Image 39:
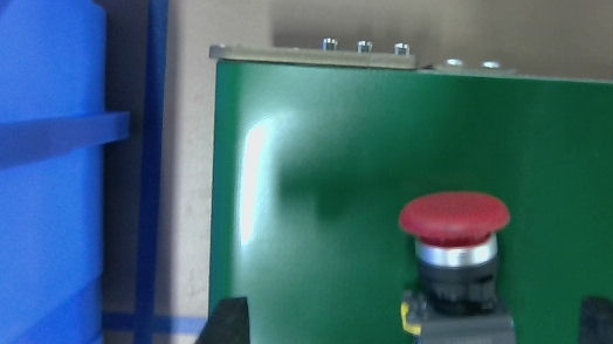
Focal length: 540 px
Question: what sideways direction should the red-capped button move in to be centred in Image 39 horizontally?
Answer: left

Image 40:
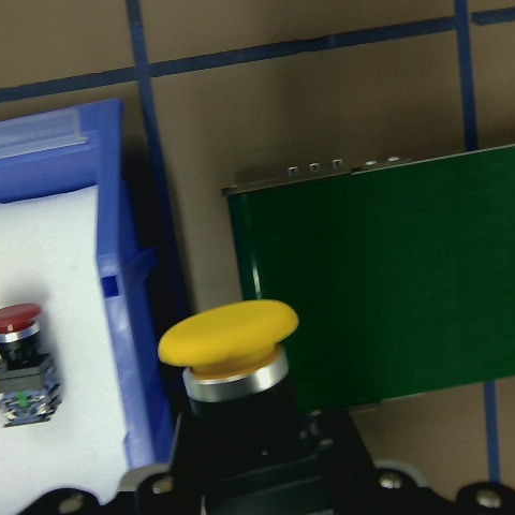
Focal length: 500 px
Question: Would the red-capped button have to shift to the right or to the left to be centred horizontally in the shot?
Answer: right

